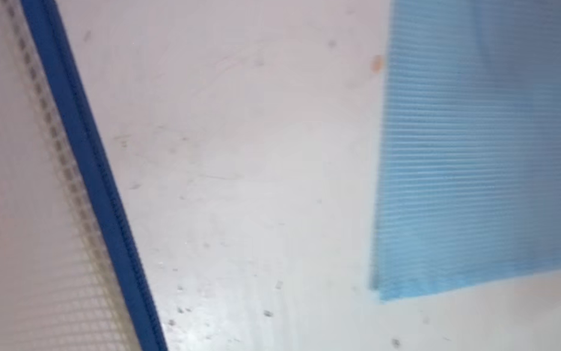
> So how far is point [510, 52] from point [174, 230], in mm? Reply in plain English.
Straight-line distance, point [510, 52] to point [174, 230]: 193 millimeters.
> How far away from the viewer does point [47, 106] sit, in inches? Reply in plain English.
The camera sees point [47, 106] at a depth of 5.1 inches.
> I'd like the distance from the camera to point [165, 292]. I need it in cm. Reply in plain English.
In this image, the depth of point [165, 292] is roughly 15.8 centimeters.
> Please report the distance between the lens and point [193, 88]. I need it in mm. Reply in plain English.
In this image, the depth of point [193, 88] is roughly 159 millimeters.
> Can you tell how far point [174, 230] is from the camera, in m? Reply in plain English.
Along the camera's viewing axis, point [174, 230] is 0.158 meters out.
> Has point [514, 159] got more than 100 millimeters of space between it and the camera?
Yes.
